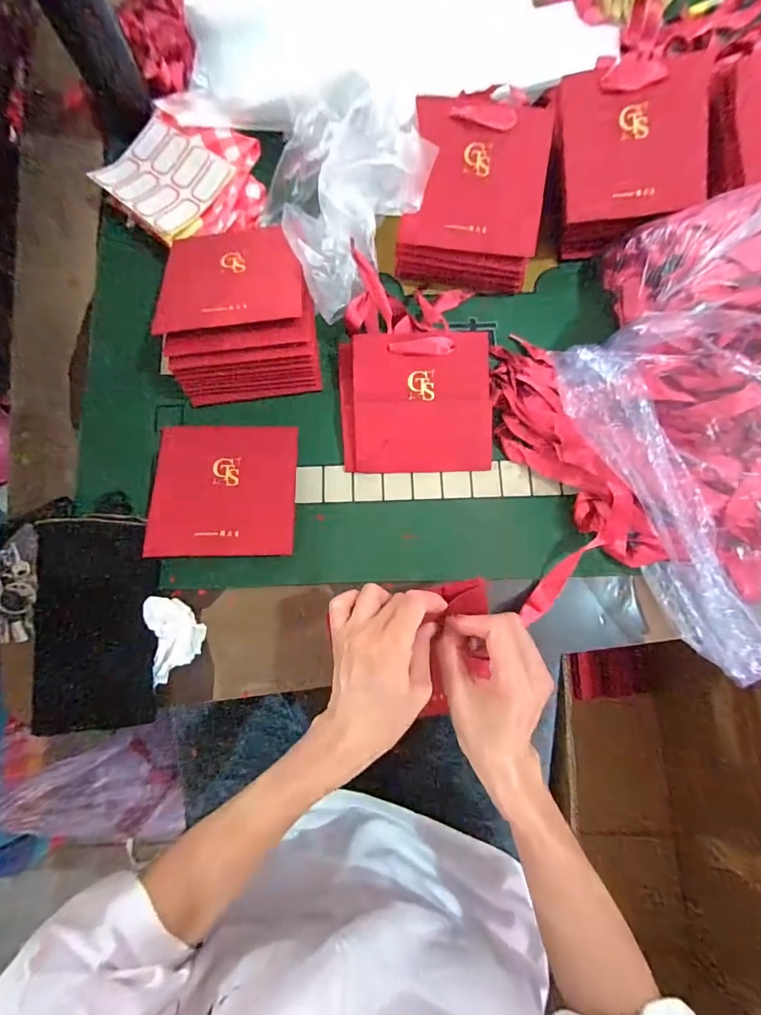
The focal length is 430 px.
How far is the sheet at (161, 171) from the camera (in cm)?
48.6
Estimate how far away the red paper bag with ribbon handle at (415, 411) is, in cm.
44.6
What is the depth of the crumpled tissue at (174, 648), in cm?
41.0
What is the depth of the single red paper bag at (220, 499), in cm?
43.5
